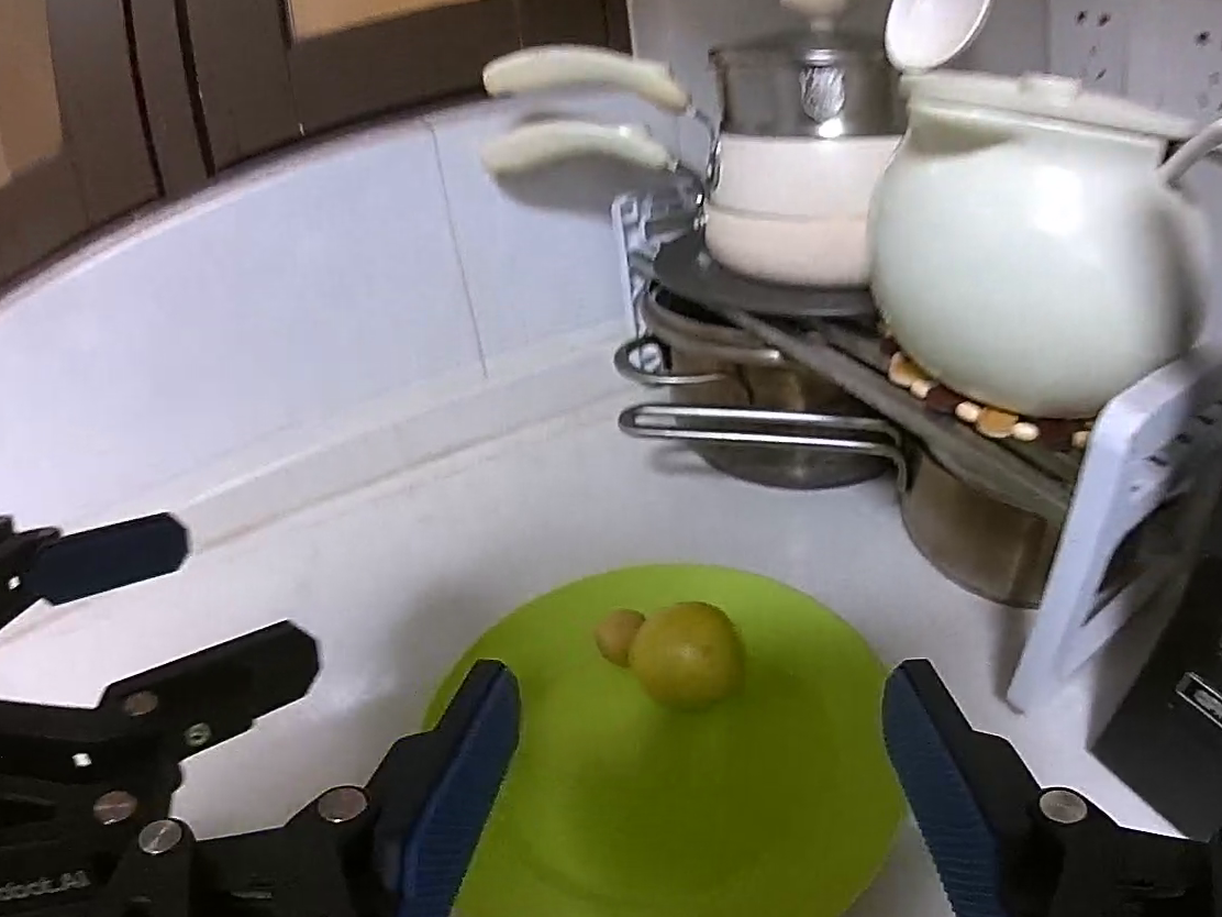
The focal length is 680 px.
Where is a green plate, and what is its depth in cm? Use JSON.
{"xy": [651, 843], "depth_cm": 24.9}
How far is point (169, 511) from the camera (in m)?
0.404
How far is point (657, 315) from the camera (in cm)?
41.3
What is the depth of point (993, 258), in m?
0.210
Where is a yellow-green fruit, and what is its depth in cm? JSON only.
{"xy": [688, 660], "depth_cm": 28.1}
